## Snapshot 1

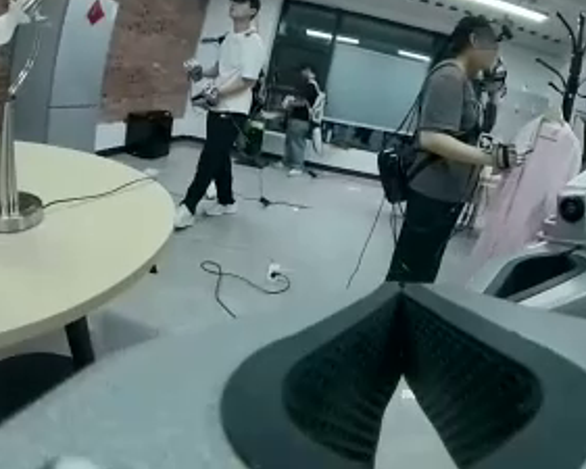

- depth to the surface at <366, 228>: 2.71 m
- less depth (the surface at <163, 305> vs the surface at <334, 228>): the surface at <163, 305>
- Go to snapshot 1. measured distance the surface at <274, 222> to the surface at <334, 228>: 0.50 m
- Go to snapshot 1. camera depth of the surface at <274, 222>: 2.57 m
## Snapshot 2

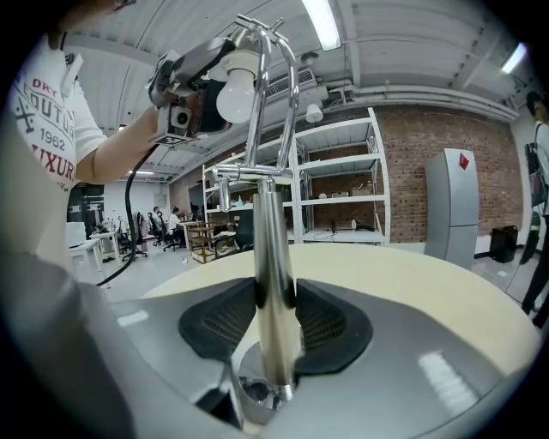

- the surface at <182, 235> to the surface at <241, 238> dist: 3.27 m
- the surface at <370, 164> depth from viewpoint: 1.21 m
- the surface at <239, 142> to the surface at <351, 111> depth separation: 0.97 m
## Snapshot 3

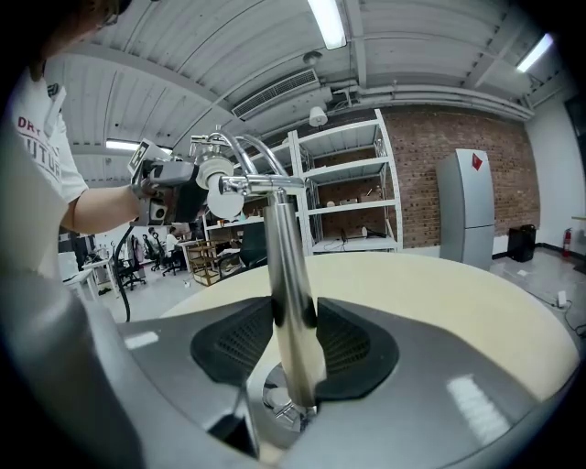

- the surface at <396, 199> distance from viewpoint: 1.02 m
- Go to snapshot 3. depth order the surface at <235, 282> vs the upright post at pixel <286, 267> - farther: the surface at <235, 282>
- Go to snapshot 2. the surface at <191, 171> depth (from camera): 3.59 m
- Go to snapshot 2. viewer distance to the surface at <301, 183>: 1.62 m
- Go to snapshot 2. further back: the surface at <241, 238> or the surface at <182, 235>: the surface at <182, 235>
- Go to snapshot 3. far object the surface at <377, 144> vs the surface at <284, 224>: the surface at <377, 144>
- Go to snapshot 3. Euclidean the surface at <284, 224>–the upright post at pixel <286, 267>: 0.03 m
